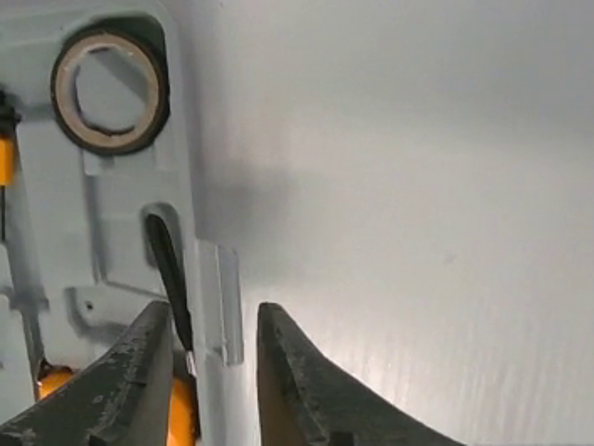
Measure how far the spot at [493, 10] and the spot at [561, 359] are from each other. (Unit: inches) A rough figure will do.
5 inches
Tell me how far into the scene the spot at [472, 196] sits, measured from the camera. (Unit: inches) A rough figure will do.
9 inches
Depth to the spot at [369, 15], please. (Unit: inches) A rough figure will do.
9 inches
Is the spot at [517, 307] at less than 4 inches from the camera?
nope
